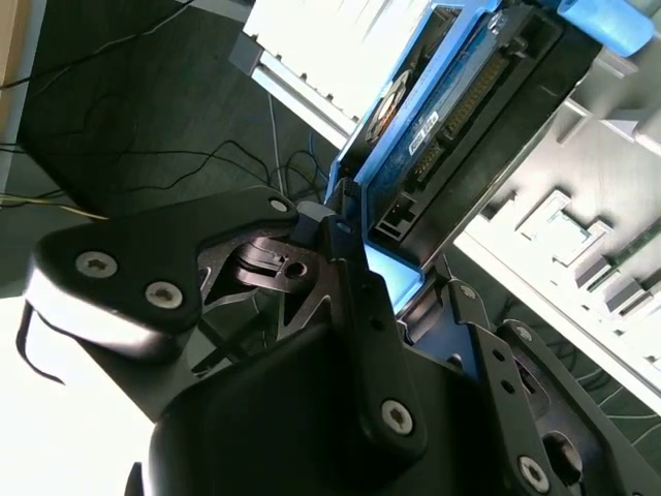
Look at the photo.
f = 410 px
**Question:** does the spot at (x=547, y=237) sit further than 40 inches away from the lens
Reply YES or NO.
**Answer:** NO.

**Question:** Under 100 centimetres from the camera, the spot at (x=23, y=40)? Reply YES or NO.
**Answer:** YES.

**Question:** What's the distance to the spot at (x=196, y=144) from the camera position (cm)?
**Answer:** The spot at (x=196, y=144) sits about 145.7 centimetres away.

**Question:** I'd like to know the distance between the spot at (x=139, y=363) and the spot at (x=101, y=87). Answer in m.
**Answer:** It's about 1.783 metres.

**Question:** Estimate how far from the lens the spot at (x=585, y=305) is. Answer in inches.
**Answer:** It's roughly 16.5 inches from the lens.

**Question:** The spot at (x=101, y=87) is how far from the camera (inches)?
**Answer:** About 60.0 inches.

